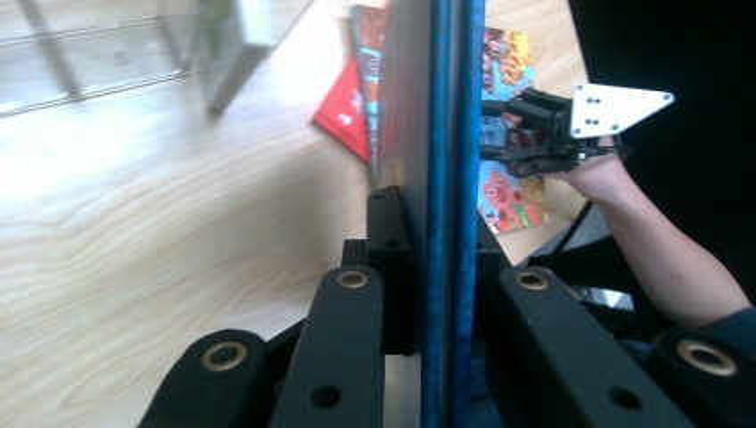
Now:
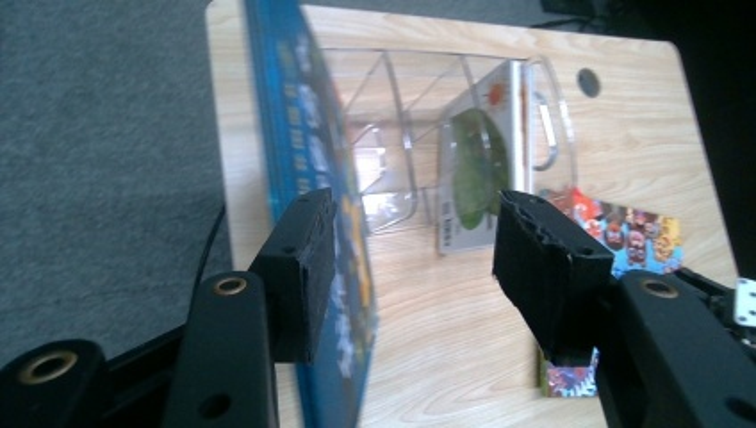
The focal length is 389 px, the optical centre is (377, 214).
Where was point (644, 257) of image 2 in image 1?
[491, 82]
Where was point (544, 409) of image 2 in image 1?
hidden
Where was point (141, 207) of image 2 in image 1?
out of view
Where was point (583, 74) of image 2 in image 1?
out of view
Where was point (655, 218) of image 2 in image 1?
[501, 34]
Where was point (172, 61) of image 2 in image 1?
out of view
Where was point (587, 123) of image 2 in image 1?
out of view
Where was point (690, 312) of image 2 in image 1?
on the gripper
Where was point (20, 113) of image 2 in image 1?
out of view
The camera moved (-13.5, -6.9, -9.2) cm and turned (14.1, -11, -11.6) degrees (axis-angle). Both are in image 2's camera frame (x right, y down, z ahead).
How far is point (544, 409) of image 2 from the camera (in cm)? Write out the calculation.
In image 1: hidden, so can't triangulate
Depth ≈ 47.4 cm
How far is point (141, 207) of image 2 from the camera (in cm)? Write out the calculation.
In image 1: out of view, so can't triangulate
Depth ≈ 91.8 cm
